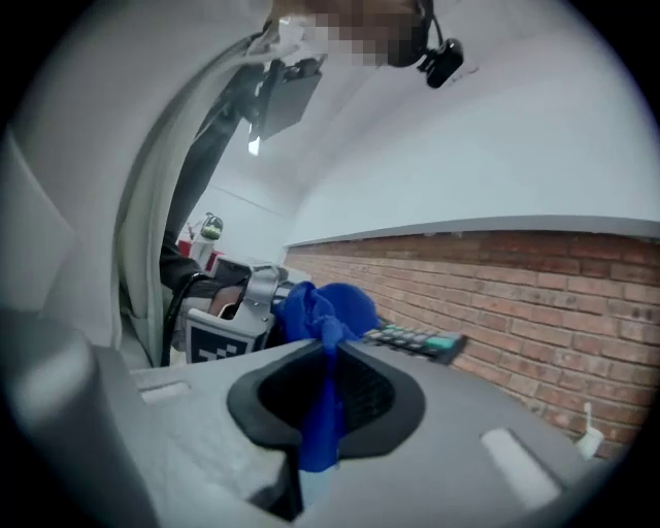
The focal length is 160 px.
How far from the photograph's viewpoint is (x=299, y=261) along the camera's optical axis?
102.68 inches

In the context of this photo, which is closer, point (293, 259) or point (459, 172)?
point (459, 172)

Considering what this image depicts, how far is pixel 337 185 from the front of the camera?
72.42 inches

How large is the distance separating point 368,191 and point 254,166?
12.027ft

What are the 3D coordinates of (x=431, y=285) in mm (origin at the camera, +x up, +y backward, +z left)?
(-104, -667, -479)

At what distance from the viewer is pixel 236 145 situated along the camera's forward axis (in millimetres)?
3055

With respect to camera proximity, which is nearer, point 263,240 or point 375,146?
point 375,146

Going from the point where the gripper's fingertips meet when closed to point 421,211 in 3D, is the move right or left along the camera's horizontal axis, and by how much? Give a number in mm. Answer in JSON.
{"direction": "right", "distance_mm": 449}

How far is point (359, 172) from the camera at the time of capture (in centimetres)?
142.2

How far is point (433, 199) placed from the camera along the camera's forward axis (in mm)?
632

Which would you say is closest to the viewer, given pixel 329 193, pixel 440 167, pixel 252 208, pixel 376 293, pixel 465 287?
pixel 465 287

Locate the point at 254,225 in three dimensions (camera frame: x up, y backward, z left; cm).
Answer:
(92.2, -348.7, 185.9)

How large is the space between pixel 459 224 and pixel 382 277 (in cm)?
54.1

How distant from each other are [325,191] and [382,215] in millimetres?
1550

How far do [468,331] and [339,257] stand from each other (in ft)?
3.90

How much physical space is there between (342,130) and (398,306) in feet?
7.95

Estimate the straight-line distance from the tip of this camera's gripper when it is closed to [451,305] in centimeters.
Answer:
69.4

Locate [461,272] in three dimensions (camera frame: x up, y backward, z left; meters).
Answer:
(-0.040, -0.560, -0.563)

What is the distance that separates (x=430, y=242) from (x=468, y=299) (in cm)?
35.0

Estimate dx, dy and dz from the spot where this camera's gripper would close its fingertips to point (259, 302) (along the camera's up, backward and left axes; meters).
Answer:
(0.014, -0.040, 0.065)

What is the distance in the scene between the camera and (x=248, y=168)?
10.845 feet

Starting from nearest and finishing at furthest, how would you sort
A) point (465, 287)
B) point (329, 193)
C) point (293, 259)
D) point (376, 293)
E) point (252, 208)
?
point (465, 287), point (376, 293), point (329, 193), point (293, 259), point (252, 208)

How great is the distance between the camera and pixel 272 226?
3638 millimetres

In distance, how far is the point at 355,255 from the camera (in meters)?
1.29

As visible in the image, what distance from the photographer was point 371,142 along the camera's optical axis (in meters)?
1.40

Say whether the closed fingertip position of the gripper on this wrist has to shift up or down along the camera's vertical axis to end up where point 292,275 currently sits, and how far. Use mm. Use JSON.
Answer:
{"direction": "down", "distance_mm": 88}

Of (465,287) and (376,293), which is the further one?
(376,293)
